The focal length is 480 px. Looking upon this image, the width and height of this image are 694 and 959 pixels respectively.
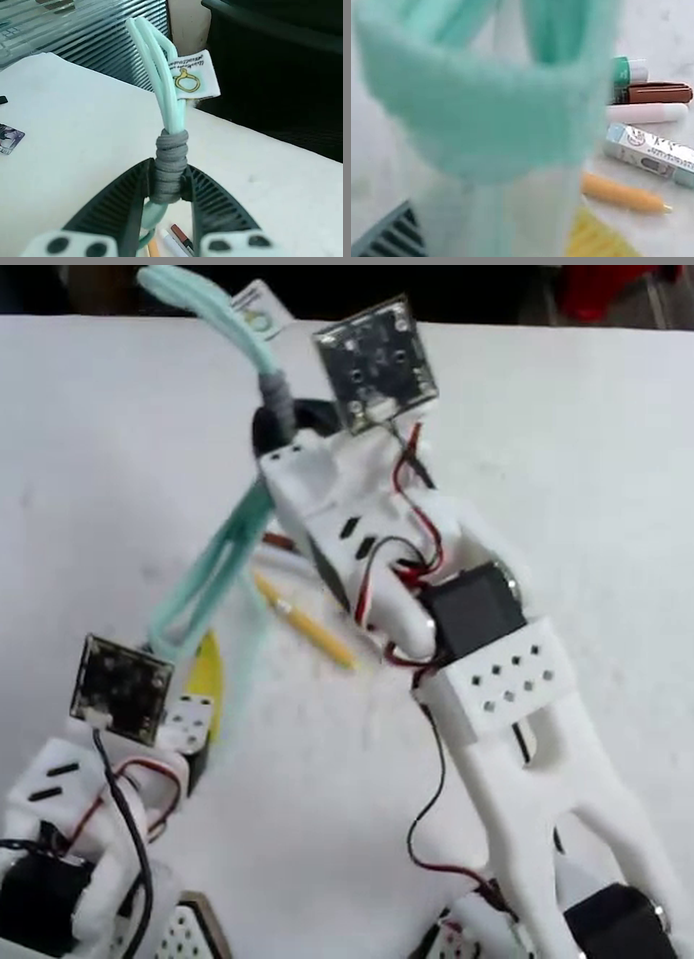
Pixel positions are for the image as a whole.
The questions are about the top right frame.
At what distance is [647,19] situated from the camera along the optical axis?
37.3 centimetres

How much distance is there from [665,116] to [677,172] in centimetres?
4.8

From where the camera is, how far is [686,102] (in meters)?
0.317

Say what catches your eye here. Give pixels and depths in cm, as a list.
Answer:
- green-tipped white tube (631, 69): 32.5 cm
- white stick (647, 113): 31.3 cm
- pale printed wrapper (657, 155): 27.7 cm
- brown pen (655, 94): 31.8 cm

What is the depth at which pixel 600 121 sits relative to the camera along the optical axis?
30.1 centimetres

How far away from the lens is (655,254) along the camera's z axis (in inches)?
10.13

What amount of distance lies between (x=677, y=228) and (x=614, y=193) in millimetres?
37

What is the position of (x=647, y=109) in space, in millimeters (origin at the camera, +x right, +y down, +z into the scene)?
(82, -12, 314)

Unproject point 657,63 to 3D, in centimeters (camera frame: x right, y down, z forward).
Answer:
(9.7, -4.7, 34.3)

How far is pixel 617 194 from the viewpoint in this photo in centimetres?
27.5

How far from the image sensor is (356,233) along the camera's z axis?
27.2 cm

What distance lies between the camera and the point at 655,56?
348 mm

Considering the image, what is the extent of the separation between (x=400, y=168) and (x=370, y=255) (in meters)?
0.204

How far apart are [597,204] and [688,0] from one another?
0.669ft

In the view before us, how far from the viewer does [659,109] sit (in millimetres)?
313
